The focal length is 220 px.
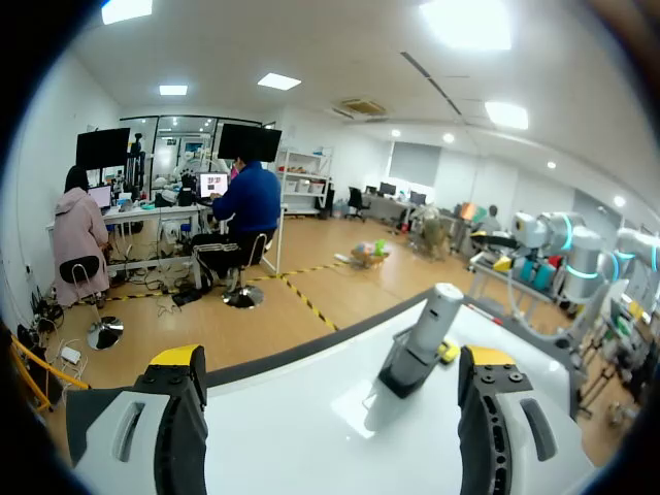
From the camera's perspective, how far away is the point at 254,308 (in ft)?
5.39

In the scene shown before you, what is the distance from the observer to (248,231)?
1387mm

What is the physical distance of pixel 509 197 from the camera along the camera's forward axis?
3.49 meters

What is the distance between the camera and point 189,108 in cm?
349.7

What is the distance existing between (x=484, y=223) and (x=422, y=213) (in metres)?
1.30

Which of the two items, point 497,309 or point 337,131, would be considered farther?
point 337,131

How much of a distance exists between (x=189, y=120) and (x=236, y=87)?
1.92 m

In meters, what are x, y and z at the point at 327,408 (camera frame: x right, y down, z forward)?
(-0.012, 0.229, 0.268)

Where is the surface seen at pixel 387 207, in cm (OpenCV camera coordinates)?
(146.3, -133.8, 594.0)

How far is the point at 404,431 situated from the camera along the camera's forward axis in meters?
0.23

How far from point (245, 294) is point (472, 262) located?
1.81m

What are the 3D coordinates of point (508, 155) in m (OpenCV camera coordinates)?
(3.634, -2.098, 3.127)

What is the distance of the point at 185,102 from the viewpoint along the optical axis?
3.21 m

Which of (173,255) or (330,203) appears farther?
(330,203)

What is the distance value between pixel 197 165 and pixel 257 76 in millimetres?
1882

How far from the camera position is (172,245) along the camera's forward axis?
214.7cm

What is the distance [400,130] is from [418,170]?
4.135 ft

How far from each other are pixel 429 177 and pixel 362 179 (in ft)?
5.93

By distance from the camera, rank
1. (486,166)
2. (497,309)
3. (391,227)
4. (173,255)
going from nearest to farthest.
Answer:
(497,309) < (173,255) < (486,166) < (391,227)

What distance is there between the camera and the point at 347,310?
186.1 cm

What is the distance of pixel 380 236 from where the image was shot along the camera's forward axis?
4.48m

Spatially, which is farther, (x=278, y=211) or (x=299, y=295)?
(x=299, y=295)

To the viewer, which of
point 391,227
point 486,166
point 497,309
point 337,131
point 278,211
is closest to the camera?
point 278,211
